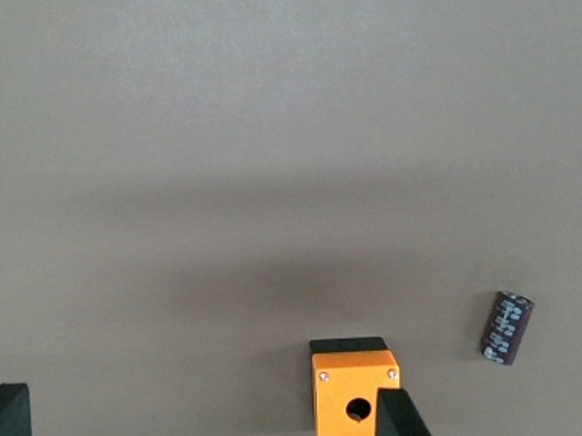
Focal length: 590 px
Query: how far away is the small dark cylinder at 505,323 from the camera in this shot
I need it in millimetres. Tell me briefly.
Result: Close to 561 millimeters.
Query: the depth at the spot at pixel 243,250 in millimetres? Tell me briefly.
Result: The camera is 551 millimeters from the spot at pixel 243,250.
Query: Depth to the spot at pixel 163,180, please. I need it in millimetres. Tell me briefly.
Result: I'd say 532 millimeters.
